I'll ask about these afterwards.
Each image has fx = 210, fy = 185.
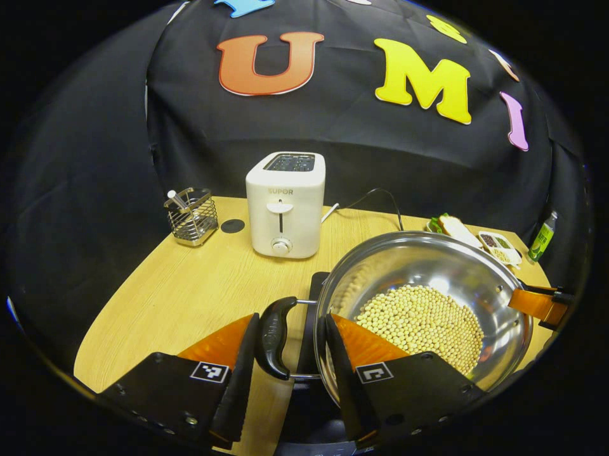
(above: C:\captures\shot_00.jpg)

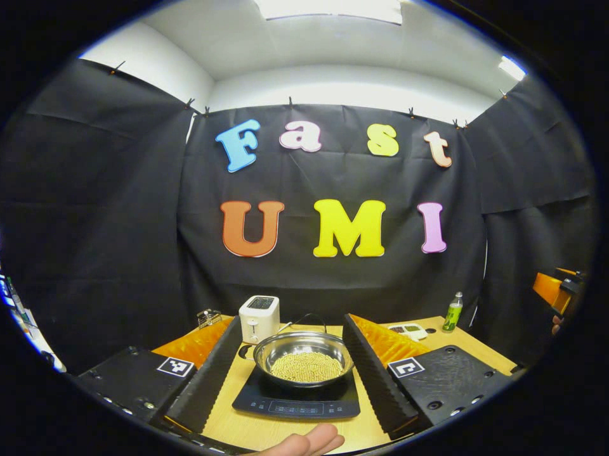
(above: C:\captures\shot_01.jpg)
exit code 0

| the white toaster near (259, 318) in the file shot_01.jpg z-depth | 59.6 cm. |
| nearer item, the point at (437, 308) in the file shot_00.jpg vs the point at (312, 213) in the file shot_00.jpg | The point at (437, 308) in the file shot_00.jpg. |
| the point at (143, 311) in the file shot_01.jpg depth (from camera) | 61.4 cm. |
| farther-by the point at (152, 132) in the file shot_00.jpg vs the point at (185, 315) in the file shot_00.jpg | 23.6 cm. |
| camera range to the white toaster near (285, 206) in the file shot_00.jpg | 27.3 cm. |
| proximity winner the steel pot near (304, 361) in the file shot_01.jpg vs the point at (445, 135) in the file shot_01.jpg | The steel pot near (304, 361) in the file shot_01.jpg. |
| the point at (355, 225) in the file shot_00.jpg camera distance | 47.2 cm. |
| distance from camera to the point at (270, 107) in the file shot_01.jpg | 102.7 cm. |
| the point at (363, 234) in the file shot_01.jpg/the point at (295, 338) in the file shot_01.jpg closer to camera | The point at (295, 338) in the file shot_01.jpg. |
